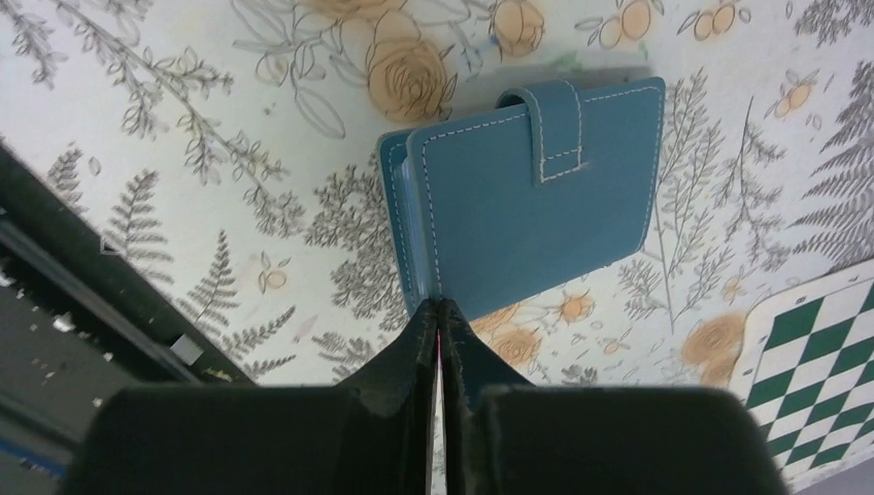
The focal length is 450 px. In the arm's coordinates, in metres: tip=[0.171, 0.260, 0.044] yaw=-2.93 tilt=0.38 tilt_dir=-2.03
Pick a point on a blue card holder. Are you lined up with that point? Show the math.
Blue card holder: at (519, 183)
Where the gripper would land: (415, 245)
Offset right in the picture ≈ 0.031 m
Offset up in the picture ≈ 0.035 m
Picture right, in the arm's axes = (cos(yaw), sin(yaw)) = (cos(-2.93), sin(-2.93)) = (-0.978, -0.210)
Picture up, in the arm's axes = (-sin(yaw), cos(yaw)) = (0.210, -0.978)
Move = offset right × picture right + offset up × picture up = 0.031 × (-0.978, -0.210) + 0.035 × (0.210, -0.978) = (-0.023, -0.041) m
New position = tip + move = (0.171, 0.260) + (-0.023, -0.041) = (0.148, 0.219) m
Length of the move = √((-0.023)² + (-0.041)²) = 0.047 m
Lined up (within 0.02 m)? 0.047 ≥ 0.02, so no
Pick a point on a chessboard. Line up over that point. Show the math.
Chessboard: at (802, 378)
Where the gripper would land: (415, 245)
Offset right in the picture ≈ 0.298 m
Offset up in the picture ≈ -0.174 m
Picture right, in the arm's axes = (cos(yaw), sin(yaw)) = (cos(-2.93), sin(-2.93)) = (-0.978, -0.210)
Picture up, in the arm's axes = (-sin(yaw), cos(yaw)) = (0.210, -0.978)
Move = offset right × picture right + offset up × picture up = 0.298 × (-0.978, -0.210) + (-0.174) × (0.210, -0.978) = (-0.328, 0.108) m
New position = tip + move = (0.171, 0.260) + (-0.328, 0.108) = (-0.157, 0.368) m
Length of the move = √((-0.328)² + 0.108²) = 0.345 m
Lined up before moving (within 0.02 m)? 0.345 ≥ 0.02, so no
